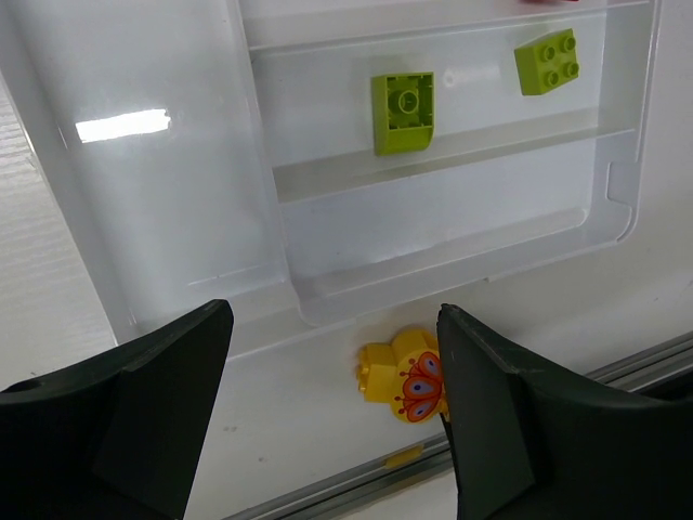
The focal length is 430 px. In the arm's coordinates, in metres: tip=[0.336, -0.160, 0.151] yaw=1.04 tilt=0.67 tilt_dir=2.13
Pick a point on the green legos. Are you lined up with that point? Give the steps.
Green legos: at (402, 108)
Going straight down, the gripper lands at: (265, 229)
Error right in the picture ~ 0.079 m
Error up in the picture ~ 0.074 m
Picture right, in the arm's axes = (cos(yaw), sin(yaw)) = (cos(1.04), sin(1.04)) = (0.506, 0.862)
Picture up, in the arm's axes = (-sin(yaw), cos(yaw)) = (-0.862, 0.506)
Move = error right * picture right + error up * picture up = 0.079 * (0.506, 0.862) + 0.074 * (-0.862, 0.506) = (-0.024, 0.106) m
Goal = tip + move = (0.336, -0.160) + (-0.024, 0.106) = (0.312, -0.054) m
Distance to move = sqrt((-0.024)**2 + 0.106**2) = 0.109 m
Lined up (within 0.02 m)? 0.109 >= 0.02, so no
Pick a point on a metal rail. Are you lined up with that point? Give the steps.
Metal rail: at (357, 478)
Going straight down, the gripper lands at: (265, 229)
Error right in the picture ~ 0.072 m
Error up in the picture ~ -0.233 m
Picture right, in the arm's axes = (cos(yaw), sin(yaw)) = (cos(1.04), sin(1.04)) = (0.506, 0.862)
Picture up, in the arm's axes = (-sin(yaw), cos(yaw)) = (-0.862, 0.506)
Move = error right * picture right + error up * picture up = 0.072 * (0.506, 0.862) + (-0.233) * (-0.862, 0.506) = (0.237, -0.056) m
Goal = tip + move = (0.336, -0.160) + (0.237, -0.056) = (0.573, -0.216) m
Distance to move = sqrt(0.237**2 + (-0.056)**2) = 0.244 m
Lined up (within 0.02 m)? 0.244 >= 0.02, so no
